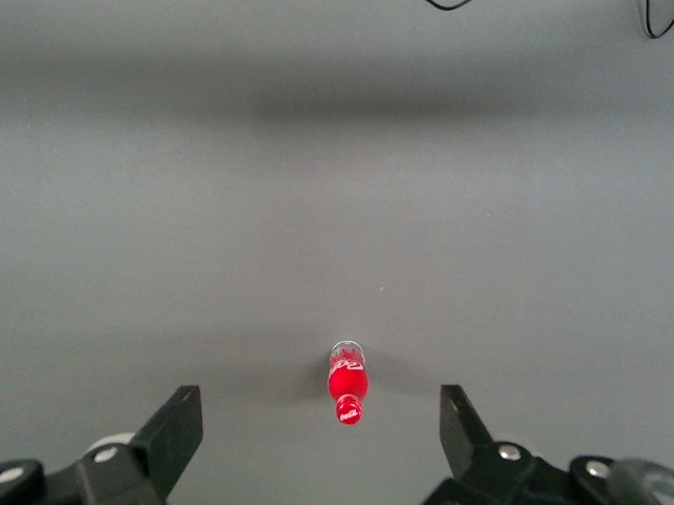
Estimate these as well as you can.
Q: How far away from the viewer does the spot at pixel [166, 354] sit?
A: From where the picture was taken, the spot at pixel [166, 354] is about 643mm away.
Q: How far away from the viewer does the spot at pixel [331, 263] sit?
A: From where the picture was taken, the spot at pixel [331, 263] is about 628mm away.
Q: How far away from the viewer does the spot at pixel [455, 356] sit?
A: From where the picture was taken, the spot at pixel [455, 356] is about 642mm away.
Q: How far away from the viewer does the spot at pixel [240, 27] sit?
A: From where the picture was taken, the spot at pixel [240, 27] is about 588mm away.
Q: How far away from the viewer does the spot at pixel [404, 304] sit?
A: From where the picture was taken, the spot at pixel [404, 304] is about 634mm away.
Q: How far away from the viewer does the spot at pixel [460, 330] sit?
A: From where the picture was taken, the spot at pixel [460, 330] is about 637mm away.
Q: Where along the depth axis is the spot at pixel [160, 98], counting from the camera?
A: Seen from the camera, the spot at pixel [160, 98] lies at a depth of 600mm.
